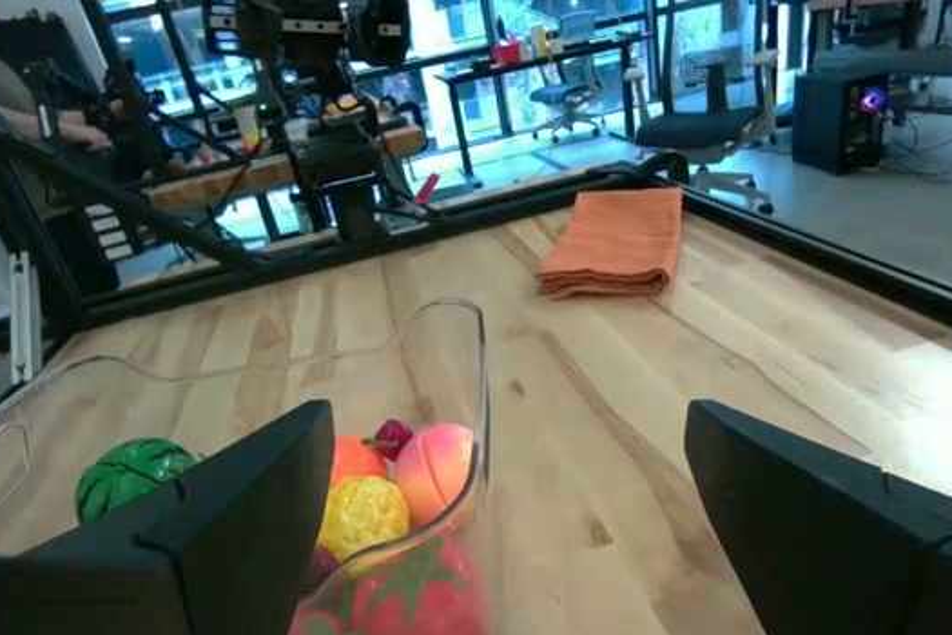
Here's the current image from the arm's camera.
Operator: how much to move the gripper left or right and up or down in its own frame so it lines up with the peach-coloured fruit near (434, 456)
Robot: left: 2.9 centimeters, then down: 11.1 centimeters
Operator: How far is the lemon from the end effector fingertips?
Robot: 18.2 centimeters
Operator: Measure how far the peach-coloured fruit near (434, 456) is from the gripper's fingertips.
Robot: 19.6 centimeters
